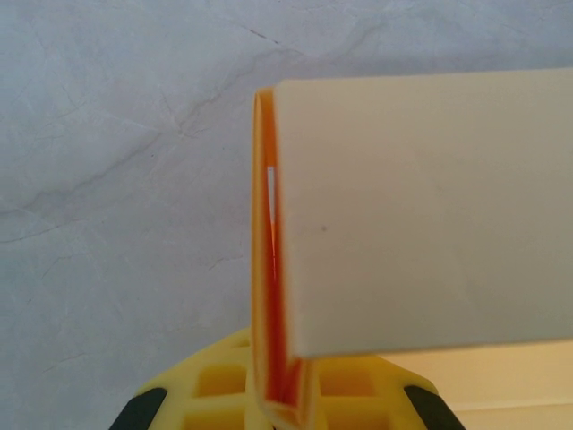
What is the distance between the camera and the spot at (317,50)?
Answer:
~184 mm.
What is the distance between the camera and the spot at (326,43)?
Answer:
~185 mm.
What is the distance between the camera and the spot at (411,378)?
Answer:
~64 mm.
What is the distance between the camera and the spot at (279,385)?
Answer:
~63 mm.
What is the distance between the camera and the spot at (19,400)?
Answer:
~137 mm.
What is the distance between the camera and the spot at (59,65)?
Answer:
~177 mm.
